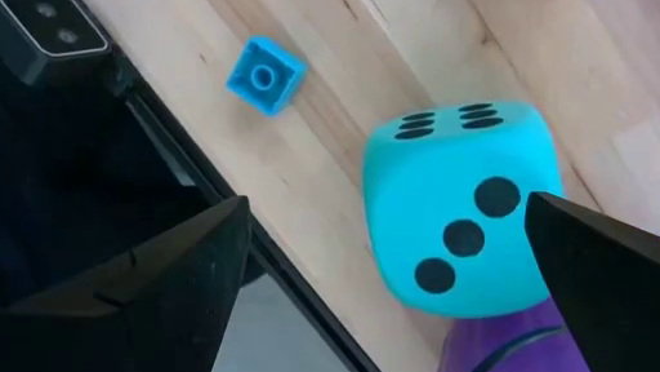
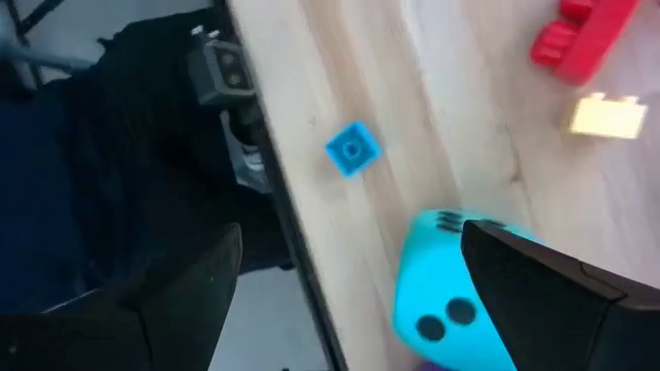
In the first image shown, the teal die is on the right.
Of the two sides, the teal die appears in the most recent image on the right.
